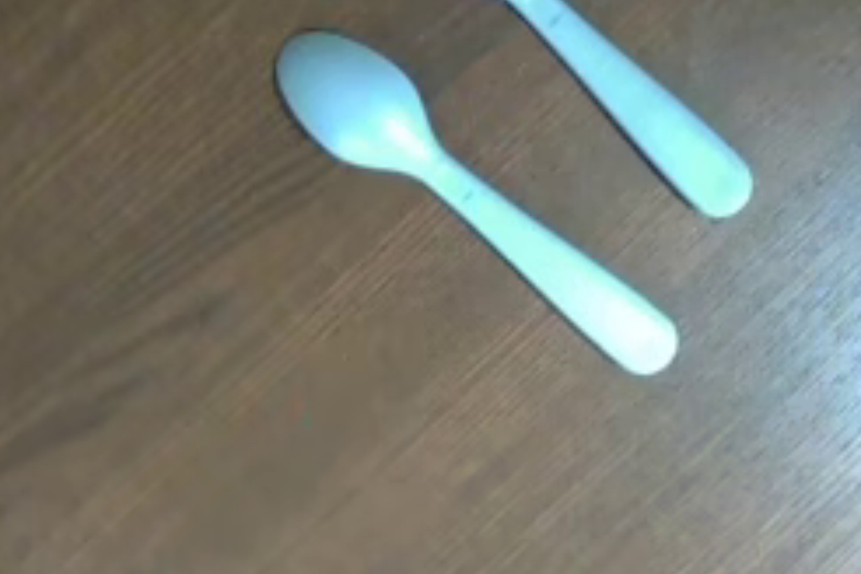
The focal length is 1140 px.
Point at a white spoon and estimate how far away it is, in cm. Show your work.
Position in the image: (351, 96)
Edge pixels: (285, 52), (677, 346)
Apparent span = √((677 − 285)² + (346 − 52)²) = 490 px
Real span ≈ 15.9 cm
Distance from the camera = focal length × real span / apparent span = 1140 × 15.9 / 490 = 37.0 cm
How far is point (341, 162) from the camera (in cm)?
36.3
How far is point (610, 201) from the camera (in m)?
0.37
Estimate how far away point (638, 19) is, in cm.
37.0
